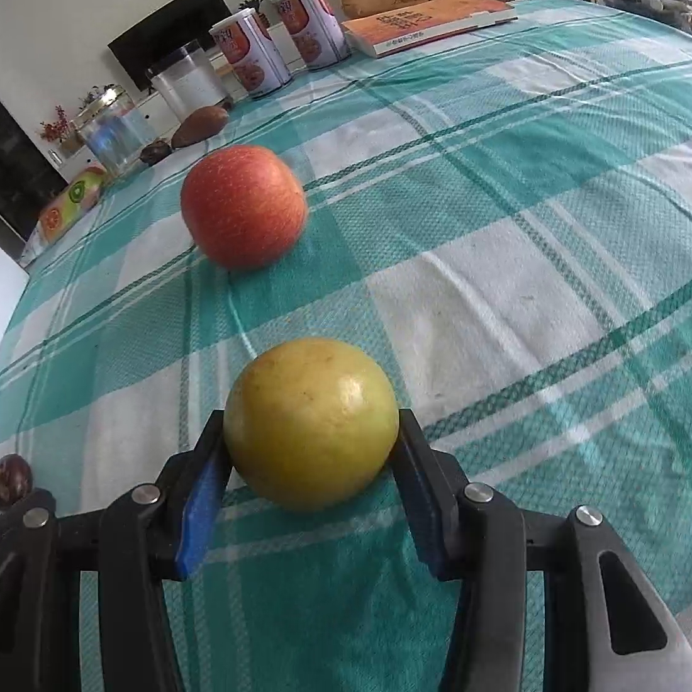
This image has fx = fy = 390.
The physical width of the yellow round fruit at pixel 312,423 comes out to 4.6 centimetres.
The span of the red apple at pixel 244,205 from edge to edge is 6.0 centimetres.
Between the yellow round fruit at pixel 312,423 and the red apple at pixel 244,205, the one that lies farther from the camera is the red apple.
